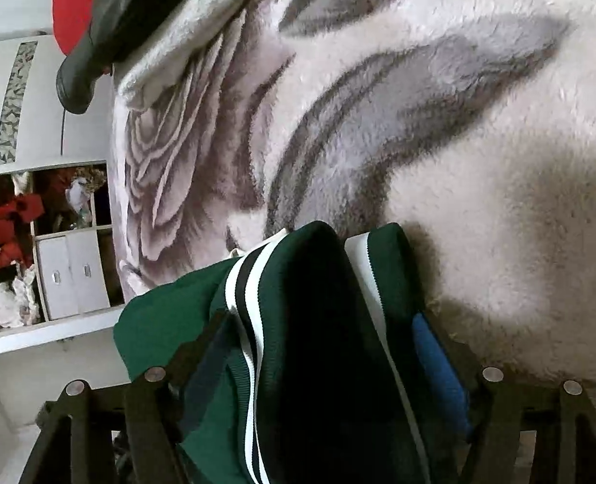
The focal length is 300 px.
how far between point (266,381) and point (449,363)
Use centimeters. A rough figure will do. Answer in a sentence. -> The distance is about 6 cm.
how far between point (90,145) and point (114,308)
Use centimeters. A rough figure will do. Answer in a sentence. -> The distance is about 82 cm.
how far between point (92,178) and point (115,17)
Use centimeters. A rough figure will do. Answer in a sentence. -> The distance is about 136 cm.
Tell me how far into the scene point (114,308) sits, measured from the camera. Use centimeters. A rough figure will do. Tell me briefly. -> Looks like 135 cm.
